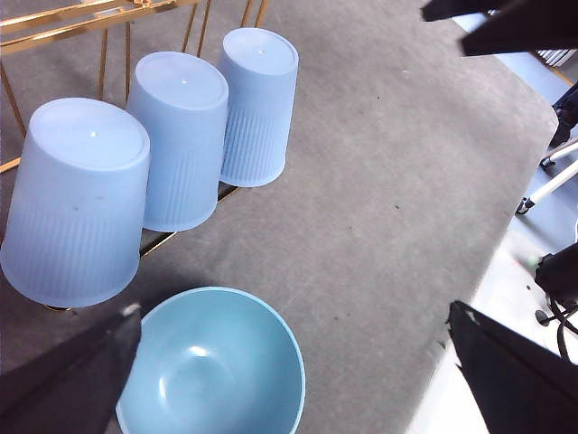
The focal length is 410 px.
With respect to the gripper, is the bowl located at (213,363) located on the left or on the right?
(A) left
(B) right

A

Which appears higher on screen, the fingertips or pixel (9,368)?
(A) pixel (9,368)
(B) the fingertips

B

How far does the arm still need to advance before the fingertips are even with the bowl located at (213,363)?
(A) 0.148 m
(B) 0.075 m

A

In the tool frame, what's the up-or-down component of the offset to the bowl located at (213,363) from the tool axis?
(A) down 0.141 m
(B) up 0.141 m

A

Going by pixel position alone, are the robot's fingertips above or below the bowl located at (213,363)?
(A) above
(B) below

A

